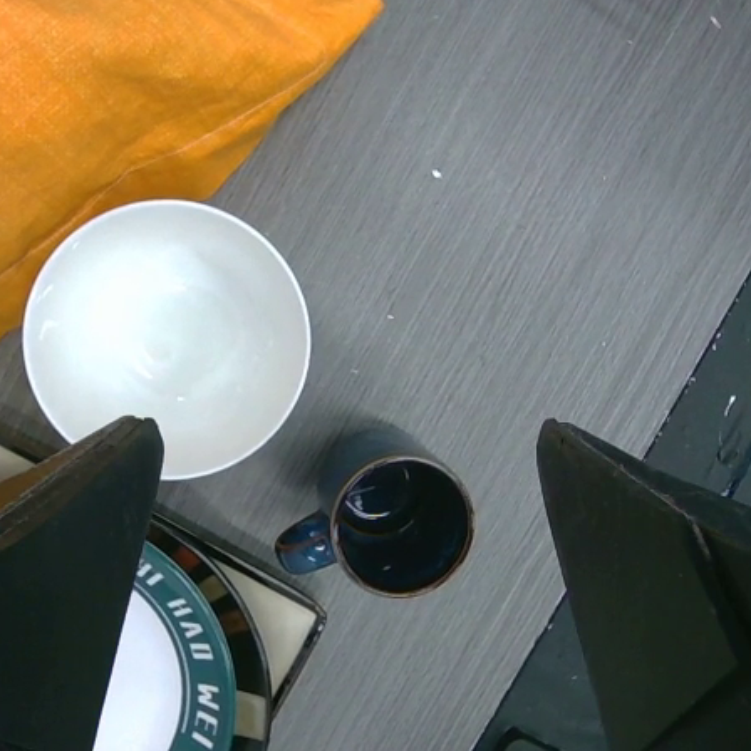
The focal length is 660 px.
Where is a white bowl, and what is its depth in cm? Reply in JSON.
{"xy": [168, 314], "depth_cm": 32.1}
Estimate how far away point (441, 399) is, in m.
0.363
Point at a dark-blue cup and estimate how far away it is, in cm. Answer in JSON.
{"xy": [396, 520], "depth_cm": 33.8}
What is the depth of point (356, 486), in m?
0.342
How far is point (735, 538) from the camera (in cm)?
7.8
